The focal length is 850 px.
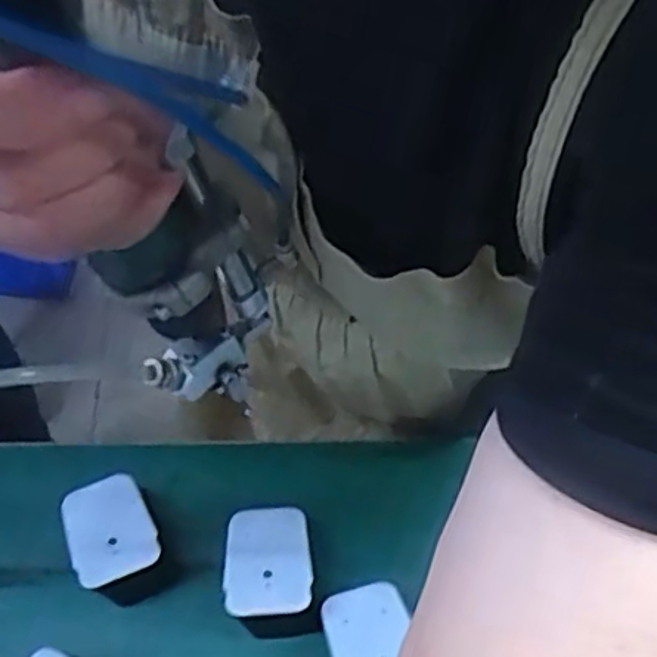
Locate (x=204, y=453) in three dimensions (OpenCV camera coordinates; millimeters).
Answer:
(-77, 79, 522)

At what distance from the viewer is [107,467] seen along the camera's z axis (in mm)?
521

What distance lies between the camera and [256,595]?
42.8cm

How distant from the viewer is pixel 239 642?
18.12 inches

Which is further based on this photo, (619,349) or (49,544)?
(49,544)

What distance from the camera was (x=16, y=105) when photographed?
0.205 m

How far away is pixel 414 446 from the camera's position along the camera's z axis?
503mm

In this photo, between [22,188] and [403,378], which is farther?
[403,378]

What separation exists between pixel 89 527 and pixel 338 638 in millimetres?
150

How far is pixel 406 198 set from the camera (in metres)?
0.262

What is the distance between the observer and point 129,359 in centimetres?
138.0

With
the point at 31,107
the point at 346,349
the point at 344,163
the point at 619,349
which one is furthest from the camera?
the point at 346,349

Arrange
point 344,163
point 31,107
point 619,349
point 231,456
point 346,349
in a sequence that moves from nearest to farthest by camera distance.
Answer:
1. point 619,349
2. point 31,107
3. point 344,163
4. point 346,349
5. point 231,456

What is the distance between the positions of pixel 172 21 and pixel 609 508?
0.692 feet

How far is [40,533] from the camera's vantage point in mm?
490

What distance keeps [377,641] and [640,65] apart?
332 mm

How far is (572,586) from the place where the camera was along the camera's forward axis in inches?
7.47

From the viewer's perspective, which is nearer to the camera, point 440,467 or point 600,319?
point 600,319

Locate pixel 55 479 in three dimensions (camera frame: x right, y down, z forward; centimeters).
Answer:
(-16.9, 9.4, 51.7)

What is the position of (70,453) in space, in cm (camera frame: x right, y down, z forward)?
(-16.4, 8.1, 53.5)

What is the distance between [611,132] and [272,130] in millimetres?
126

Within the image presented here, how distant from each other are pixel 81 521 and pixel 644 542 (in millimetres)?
352

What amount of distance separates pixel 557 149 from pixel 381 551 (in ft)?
1.071
